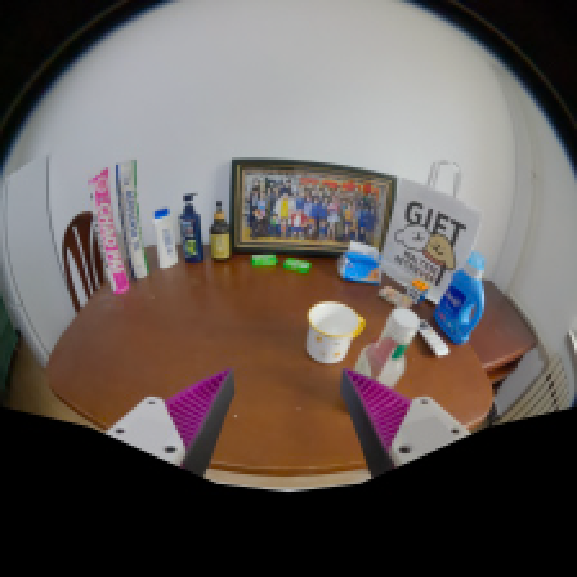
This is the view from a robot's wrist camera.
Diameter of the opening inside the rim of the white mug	87 millimeters
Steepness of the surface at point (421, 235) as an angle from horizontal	88 degrees
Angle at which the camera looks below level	34 degrees
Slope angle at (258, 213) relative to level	79 degrees
